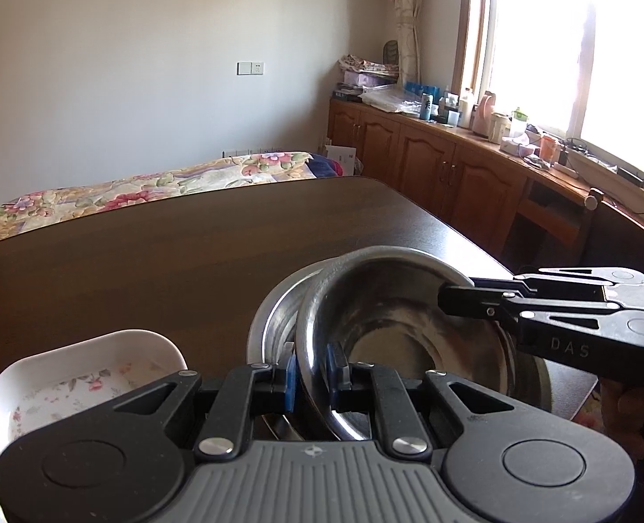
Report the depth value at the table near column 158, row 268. 28.5 cm
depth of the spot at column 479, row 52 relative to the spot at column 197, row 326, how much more 120.7 cm
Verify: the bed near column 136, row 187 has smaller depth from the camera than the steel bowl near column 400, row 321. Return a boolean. false
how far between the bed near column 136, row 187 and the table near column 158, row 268 101.6 cm
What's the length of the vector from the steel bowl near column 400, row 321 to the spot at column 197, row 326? 14.6 cm
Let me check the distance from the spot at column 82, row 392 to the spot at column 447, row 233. 42.1 cm
